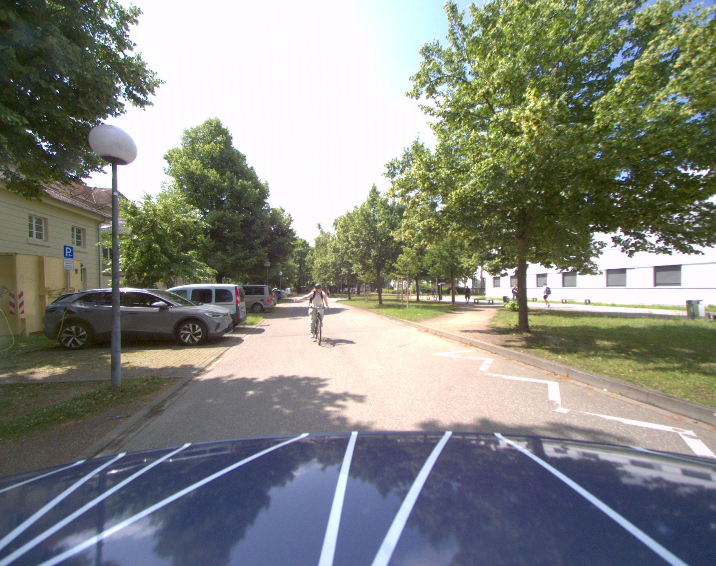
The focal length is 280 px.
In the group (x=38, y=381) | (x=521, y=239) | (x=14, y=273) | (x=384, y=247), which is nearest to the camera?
(x=38, y=381)

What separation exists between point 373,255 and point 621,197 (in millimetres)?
13155

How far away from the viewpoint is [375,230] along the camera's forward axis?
1891cm

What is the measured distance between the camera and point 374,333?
10.1m

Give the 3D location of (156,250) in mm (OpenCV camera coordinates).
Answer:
(-8855, -1402, 12161)

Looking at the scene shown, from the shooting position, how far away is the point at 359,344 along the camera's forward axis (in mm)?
8249

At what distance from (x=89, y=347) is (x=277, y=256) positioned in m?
15.6

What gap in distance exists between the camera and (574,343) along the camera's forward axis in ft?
23.1

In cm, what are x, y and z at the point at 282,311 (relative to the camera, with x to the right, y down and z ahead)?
(-592, 226, 2165)

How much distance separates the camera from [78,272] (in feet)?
34.6

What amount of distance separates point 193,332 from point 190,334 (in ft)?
0.30

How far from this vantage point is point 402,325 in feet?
37.5

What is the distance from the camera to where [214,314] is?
840cm

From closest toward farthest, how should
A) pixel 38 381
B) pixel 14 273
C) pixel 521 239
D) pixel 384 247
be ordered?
pixel 38 381 < pixel 521 239 < pixel 14 273 < pixel 384 247

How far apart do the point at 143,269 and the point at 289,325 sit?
7.49 meters

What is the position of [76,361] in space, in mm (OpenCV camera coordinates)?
(-6767, 1886, 6545)

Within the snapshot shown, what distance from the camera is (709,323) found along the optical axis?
992 centimetres

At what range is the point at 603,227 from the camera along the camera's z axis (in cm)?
696

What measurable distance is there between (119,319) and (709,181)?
41.0 ft

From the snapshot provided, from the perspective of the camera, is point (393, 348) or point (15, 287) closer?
point (393, 348)

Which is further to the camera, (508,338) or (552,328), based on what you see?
(552,328)

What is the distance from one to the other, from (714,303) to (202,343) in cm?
2806

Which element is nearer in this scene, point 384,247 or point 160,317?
point 160,317
